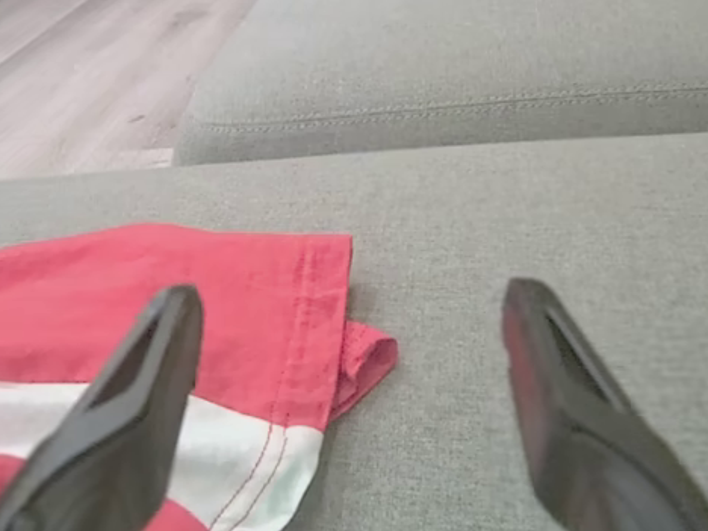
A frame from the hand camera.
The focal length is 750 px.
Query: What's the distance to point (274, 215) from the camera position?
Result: 15 in
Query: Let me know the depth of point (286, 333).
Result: 10 in
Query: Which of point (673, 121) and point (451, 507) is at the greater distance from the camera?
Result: Point (673, 121)
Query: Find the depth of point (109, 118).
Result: 59 in
